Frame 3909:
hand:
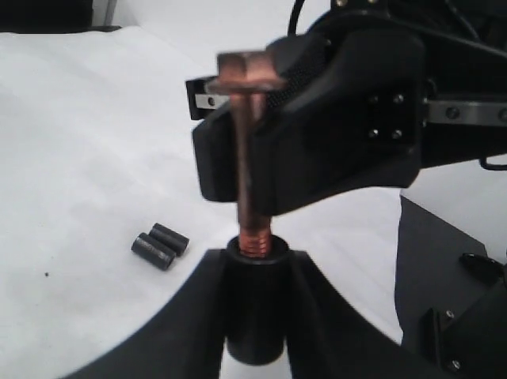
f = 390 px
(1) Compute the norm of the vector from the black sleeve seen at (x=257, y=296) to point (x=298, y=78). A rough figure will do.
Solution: about 6 cm
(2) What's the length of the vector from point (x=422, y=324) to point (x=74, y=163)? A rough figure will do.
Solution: about 38 cm
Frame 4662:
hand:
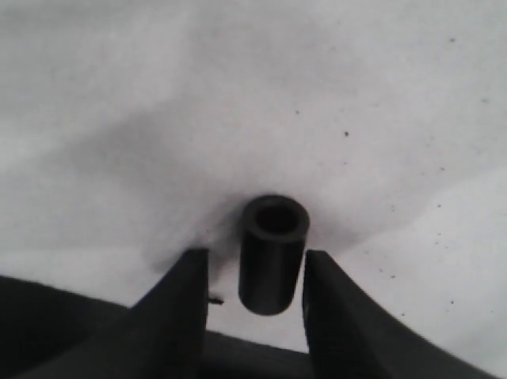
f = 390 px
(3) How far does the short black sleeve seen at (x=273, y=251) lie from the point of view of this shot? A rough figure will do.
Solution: about 10 cm
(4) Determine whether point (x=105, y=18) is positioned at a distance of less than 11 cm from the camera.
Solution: yes
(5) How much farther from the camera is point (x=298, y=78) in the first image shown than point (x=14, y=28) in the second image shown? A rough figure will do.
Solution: 4 cm
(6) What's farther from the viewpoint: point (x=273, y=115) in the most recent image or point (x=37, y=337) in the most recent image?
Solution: point (x=37, y=337) in the most recent image
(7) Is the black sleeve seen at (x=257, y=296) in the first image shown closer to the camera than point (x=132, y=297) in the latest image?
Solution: yes
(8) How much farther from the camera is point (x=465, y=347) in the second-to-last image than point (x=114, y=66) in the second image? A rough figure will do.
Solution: 29 cm
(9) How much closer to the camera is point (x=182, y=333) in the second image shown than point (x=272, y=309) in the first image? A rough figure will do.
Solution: 2 cm
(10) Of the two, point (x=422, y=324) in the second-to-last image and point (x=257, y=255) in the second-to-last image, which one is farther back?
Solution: point (x=422, y=324) in the second-to-last image
